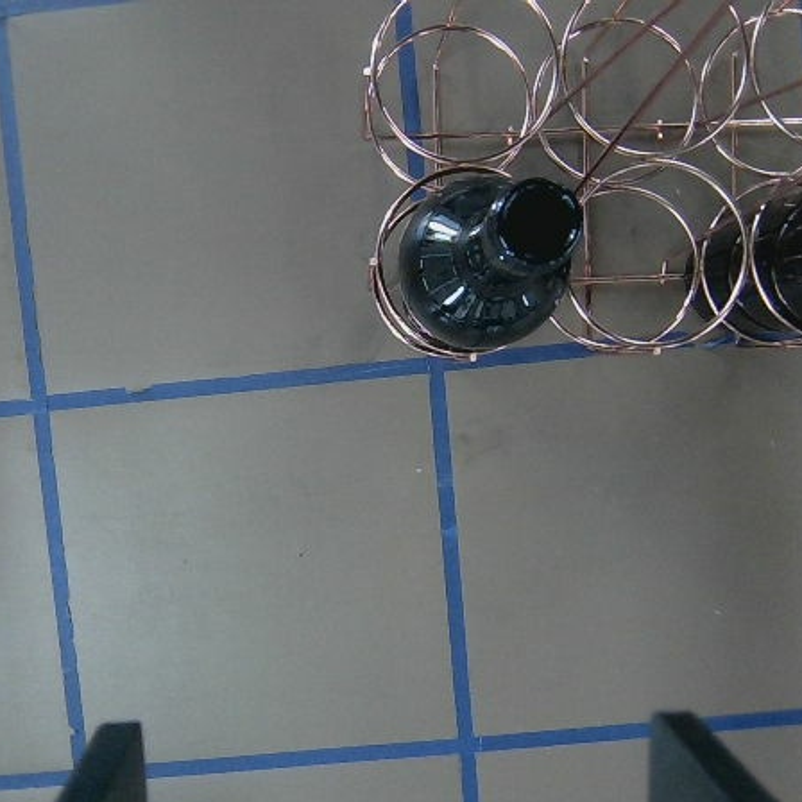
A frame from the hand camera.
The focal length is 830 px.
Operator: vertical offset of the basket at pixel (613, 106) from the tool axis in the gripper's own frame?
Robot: Estimate: 8.5 in up.
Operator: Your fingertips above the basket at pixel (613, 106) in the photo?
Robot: No.
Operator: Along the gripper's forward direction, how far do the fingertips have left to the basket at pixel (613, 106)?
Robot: That'd be 13.5 in.
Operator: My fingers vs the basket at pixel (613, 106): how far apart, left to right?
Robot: 6.0 in right, approximately.
